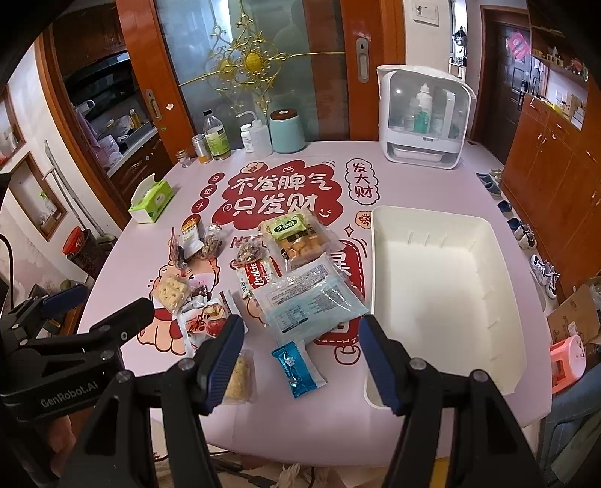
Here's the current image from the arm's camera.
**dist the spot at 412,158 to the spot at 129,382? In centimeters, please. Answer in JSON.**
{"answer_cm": 73.8}

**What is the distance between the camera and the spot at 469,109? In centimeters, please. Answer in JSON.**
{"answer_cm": 39.1}

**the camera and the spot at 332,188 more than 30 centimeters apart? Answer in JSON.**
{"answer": true}

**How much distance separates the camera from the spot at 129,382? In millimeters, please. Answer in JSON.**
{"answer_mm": 60}

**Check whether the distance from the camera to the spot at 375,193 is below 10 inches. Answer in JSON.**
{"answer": false}

